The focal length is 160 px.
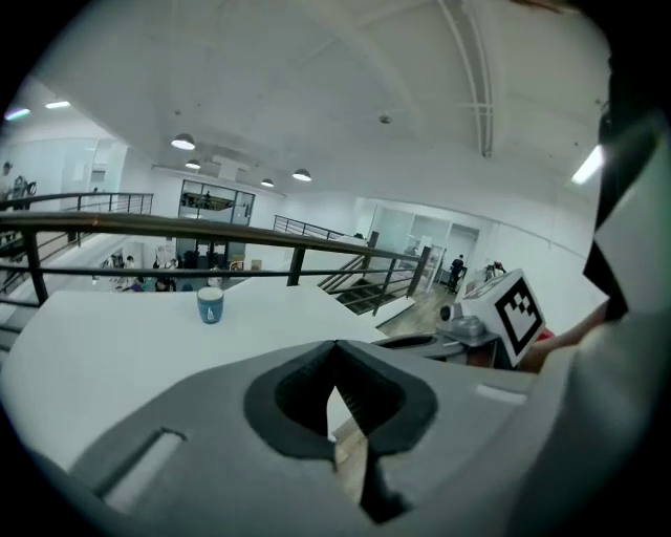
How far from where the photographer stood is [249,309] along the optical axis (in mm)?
554

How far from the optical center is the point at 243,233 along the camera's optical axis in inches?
26.00

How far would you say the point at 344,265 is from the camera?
4070mm

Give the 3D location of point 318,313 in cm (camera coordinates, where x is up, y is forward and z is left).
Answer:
(-20.9, 67.8, 7.8)

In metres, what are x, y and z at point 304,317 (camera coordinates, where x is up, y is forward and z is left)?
(-0.211, 0.623, 0.128)

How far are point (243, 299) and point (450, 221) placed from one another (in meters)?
6.43

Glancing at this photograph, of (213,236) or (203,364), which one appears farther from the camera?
(213,236)

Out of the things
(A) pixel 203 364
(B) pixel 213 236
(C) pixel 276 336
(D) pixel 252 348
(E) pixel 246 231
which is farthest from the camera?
(E) pixel 246 231

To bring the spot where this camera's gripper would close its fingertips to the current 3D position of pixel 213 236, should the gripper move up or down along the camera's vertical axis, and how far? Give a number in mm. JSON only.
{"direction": "up", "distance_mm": 177}

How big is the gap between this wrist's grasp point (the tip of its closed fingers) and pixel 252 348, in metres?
0.42

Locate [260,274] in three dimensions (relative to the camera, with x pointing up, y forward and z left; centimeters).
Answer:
(-4.9, 84.9, 42.8)

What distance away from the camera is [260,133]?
3740 millimetres

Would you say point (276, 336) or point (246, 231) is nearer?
point (276, 336)

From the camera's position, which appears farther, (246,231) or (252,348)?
(246,231)

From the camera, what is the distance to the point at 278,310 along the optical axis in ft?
1.99

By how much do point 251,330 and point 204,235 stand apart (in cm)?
44.0

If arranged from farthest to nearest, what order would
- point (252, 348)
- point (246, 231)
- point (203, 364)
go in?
point (246, 231), point (252, 348), point (203, 364)

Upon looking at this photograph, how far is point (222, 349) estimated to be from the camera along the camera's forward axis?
34.9 cm

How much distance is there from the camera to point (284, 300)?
696mm

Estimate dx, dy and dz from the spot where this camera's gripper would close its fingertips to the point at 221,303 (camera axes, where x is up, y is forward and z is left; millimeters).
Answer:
(-63, 307, 356)

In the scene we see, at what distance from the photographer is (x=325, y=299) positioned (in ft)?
2.66

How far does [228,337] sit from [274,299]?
29.1 centimetres

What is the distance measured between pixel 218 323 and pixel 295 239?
22.58 inches

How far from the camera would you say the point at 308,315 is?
0.64 m

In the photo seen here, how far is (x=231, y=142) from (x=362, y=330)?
684.5 cm

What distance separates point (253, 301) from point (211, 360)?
32.5cm
